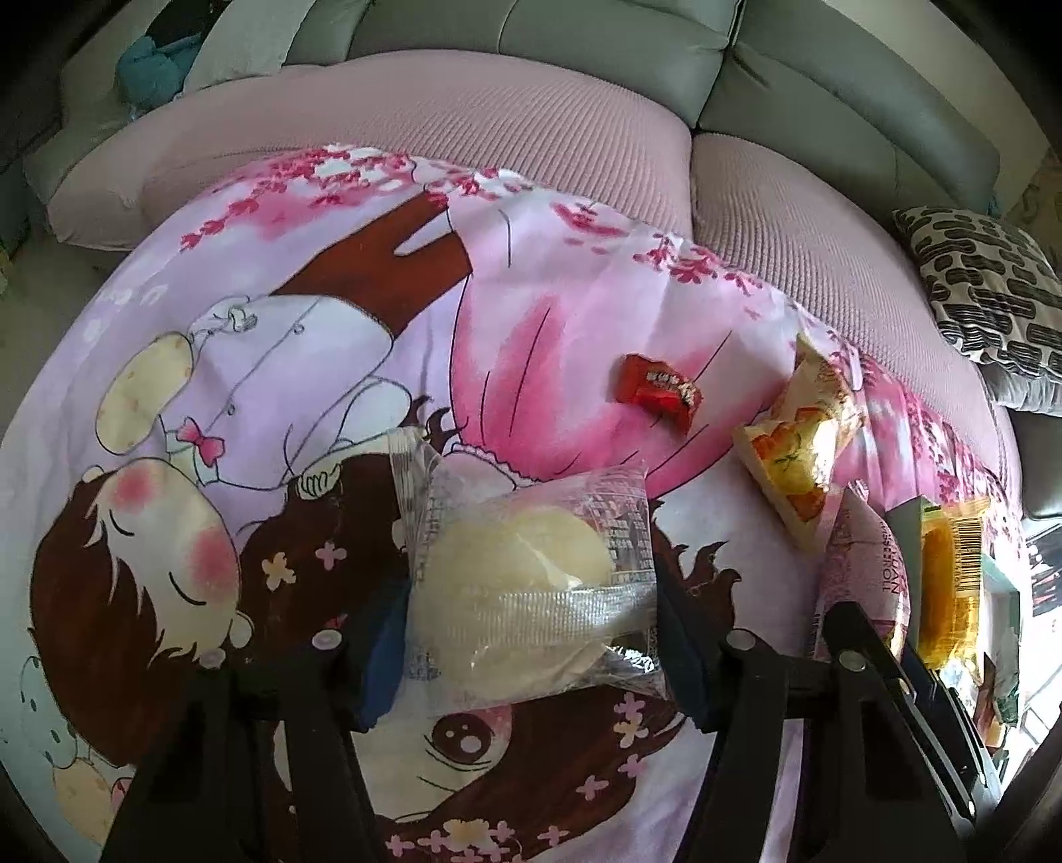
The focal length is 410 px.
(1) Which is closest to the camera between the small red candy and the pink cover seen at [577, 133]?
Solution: The small red candy.
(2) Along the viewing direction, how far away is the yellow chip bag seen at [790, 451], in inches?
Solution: 5.8 inches.
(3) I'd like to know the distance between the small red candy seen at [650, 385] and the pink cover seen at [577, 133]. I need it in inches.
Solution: 13.9 inches.
